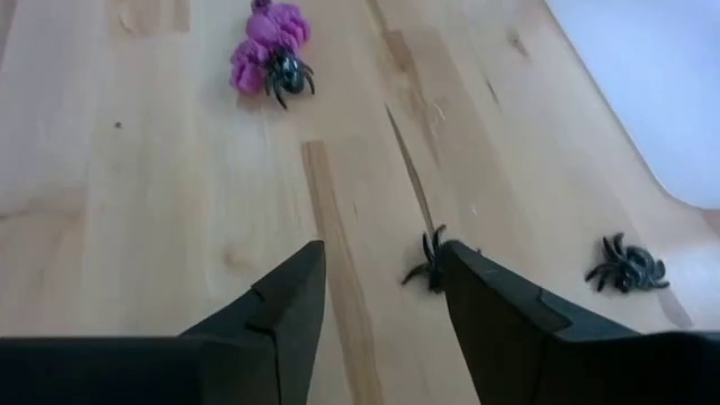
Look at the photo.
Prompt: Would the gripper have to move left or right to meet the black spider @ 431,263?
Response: right

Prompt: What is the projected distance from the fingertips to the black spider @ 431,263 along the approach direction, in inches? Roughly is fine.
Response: 1 in

